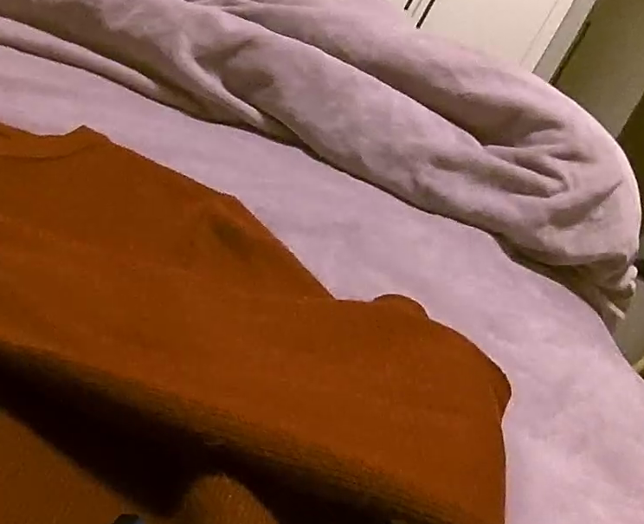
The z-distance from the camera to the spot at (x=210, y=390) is 17 cm.
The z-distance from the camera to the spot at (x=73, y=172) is 33 cm.
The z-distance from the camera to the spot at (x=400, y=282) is 41 cm.
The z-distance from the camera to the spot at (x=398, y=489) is 14 cm.
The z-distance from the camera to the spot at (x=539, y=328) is 47 cm.
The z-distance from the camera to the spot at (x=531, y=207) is 64 cm.
